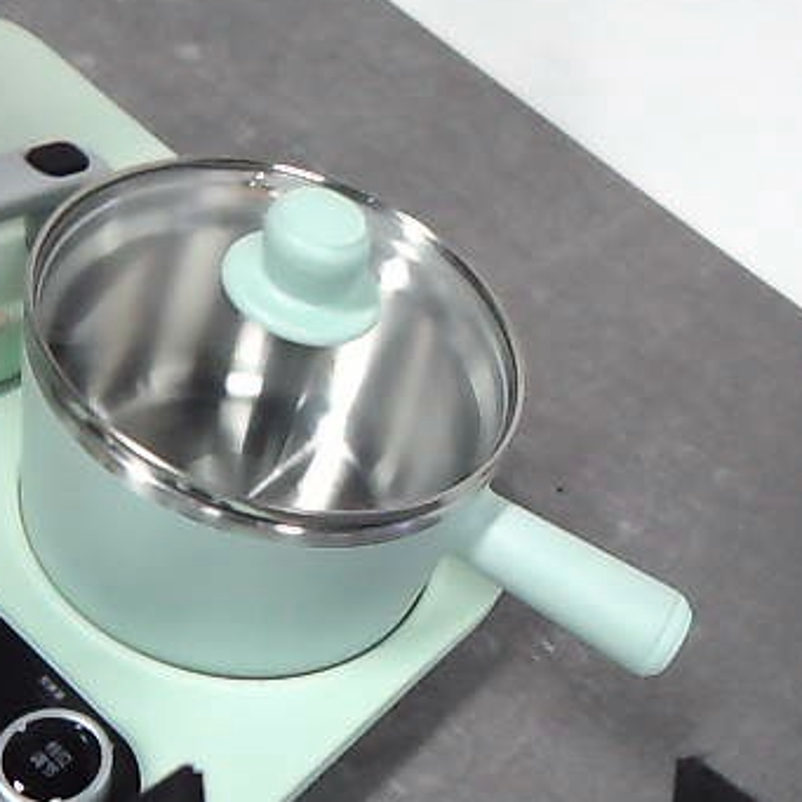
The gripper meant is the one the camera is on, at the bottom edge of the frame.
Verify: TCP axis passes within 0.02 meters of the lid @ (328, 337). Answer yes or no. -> no
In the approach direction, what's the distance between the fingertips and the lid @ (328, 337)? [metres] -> 0.214 meters
